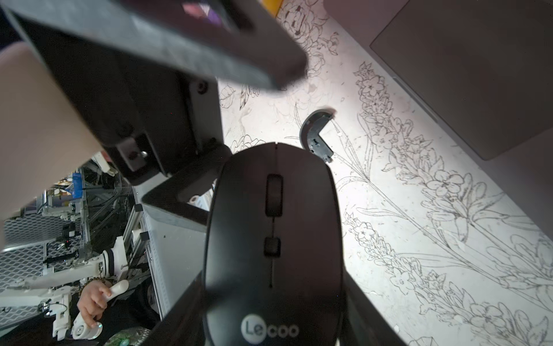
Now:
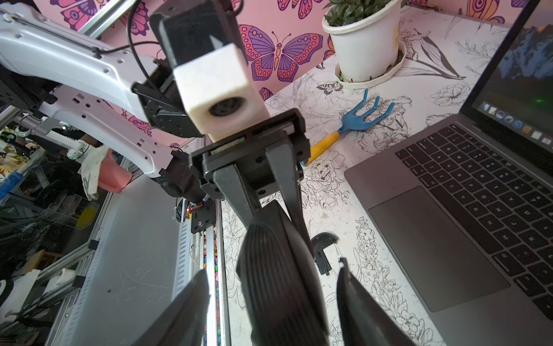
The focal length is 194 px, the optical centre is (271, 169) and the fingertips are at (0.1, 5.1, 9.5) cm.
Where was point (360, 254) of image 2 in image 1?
[367, 120]
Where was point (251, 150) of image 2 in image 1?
out of view
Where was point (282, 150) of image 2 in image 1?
out of view
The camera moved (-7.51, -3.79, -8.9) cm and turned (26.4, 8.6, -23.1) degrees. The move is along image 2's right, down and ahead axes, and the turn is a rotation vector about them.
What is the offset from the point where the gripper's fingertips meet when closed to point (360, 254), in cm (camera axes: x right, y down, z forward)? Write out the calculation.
Match in image 1: (367, 120)
Lens distortion: small
Without the rotation = (367, 120) rotated by (-26.4, -8.6, 23.1) degrees = (329, 244)
Shift in x = 329 - 360 = -31 px
Pixels from centre = 329 - 271 = 58 px
Depth = (focal length * move right - pixels from centre * move ahead) / shift = (194 * (-7.51) - 58 * (-8.9)) / (-31) = (-1456.94 - (-516.2)) / (-31) = -940.74 / (-31) = 30.3 cm
Right of the camera ~ 13.8 cm
Down from the camera ~ 12.4 cm
From the fingertips = (right, down, depth) - fingertips = (13.8, 12.4, 30.3) - (0.1, 5.1, 9.5) = (13.7, 7.3, 20.8) cm
Would the fingertips close on that exact spot? no
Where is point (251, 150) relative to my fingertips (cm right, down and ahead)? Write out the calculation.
Match in image 1: out of view, so can't triangulate
Depth by eye ~ 15.0 cm
Right of the camera = (x - centre x) * depth / focal length = (251 - 271) * 15.0 / 194 = -1.5 cm
Down from the camera = (y - centre y) * depth / focal length = (150 - 169) * 15.0 / 194 = -1.5 cm
From the fingertips = (right, down, depth) - fingertips = (-1.5, -1.5, 15.0) - (0.1, 5.1, 9.5) = (-1.6, -6.6, 5.5) cm
Would the fingertips close on that exact spot? no
